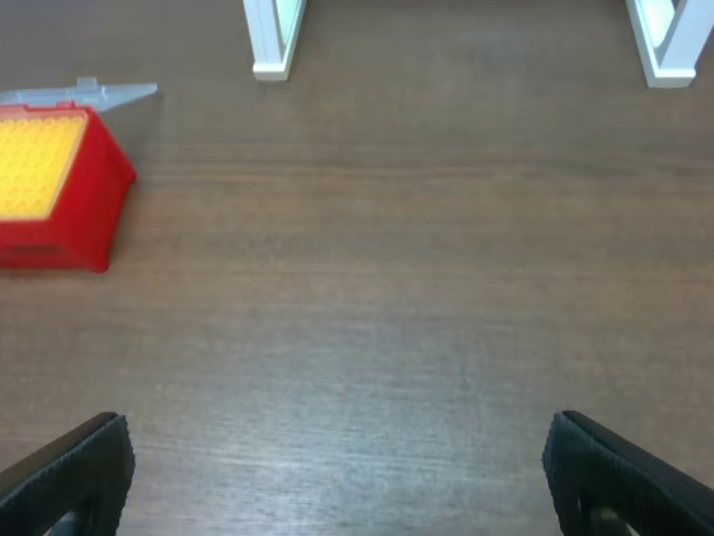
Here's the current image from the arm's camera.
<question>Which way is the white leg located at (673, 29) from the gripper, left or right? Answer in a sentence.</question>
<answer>The lateral correction needed for the white leg located at (673, 29) is to the right.</answer>
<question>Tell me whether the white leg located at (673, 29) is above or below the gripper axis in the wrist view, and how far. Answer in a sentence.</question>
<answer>Aligning the fingers with the white leg located at (673, 29), as seen in the wrist camera, takes a vertical move of 6.0 cm up.</answer>
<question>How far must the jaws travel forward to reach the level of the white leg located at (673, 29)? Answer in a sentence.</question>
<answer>Measured along the approach axis, the fingertips are short of the white leg located at (673, 29) by 27.9 cm.</answer>
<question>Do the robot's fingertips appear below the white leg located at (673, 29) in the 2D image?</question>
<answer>Yes.</answer>
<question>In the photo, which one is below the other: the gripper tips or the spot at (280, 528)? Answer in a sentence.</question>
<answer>The spot at (280, 528) appears below the gripper tips in the photo.</answer>
